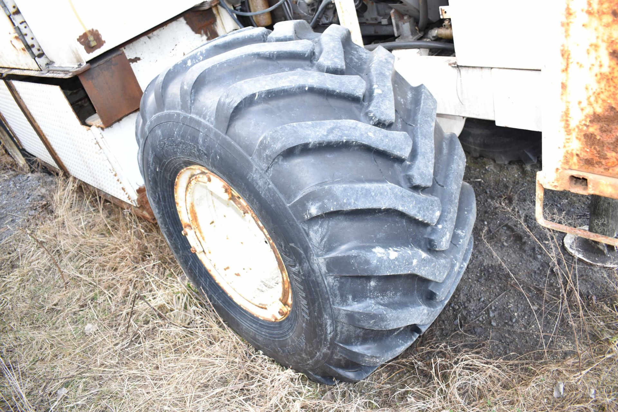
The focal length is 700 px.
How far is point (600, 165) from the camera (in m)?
2.11
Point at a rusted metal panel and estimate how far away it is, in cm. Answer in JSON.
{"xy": [112, 86], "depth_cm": 324.8}
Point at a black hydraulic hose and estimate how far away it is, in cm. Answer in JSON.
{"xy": [413, 45], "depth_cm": 298.0}
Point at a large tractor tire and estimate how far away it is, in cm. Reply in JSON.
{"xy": [307, 194], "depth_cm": 233.2}
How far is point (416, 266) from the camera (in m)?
2.38
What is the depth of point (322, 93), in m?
2.48
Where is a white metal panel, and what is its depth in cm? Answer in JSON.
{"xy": [477, 89], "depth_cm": 268.5}
